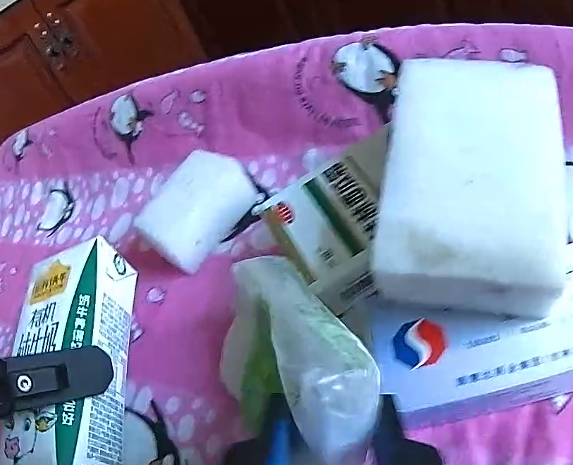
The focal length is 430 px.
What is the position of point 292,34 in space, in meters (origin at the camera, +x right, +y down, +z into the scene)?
(0.006, -0.563, 1.139)

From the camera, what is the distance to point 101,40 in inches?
37.51

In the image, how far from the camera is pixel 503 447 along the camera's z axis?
11.3 centimetres

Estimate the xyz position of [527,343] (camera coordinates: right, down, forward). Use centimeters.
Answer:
(7.5, 3.3, 11.7)

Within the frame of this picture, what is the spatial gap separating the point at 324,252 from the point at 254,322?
40mm

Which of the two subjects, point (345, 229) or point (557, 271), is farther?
point (345, 229)

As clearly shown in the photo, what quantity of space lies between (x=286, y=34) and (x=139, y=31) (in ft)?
1.335

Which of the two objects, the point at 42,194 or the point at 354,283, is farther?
the point at 42,194

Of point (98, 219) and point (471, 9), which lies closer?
point (98, 219)

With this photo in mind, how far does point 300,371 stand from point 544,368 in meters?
0.076

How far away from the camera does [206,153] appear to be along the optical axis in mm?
236

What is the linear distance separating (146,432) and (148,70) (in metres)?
1.126

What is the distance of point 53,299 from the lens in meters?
0.172

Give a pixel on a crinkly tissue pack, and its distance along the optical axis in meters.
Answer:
(310,363), 0.104 meters

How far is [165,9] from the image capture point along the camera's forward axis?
1.111 meters

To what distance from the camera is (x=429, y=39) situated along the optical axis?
0.692 feet

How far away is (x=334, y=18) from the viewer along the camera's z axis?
3.467 feet

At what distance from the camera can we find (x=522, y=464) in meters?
0.106
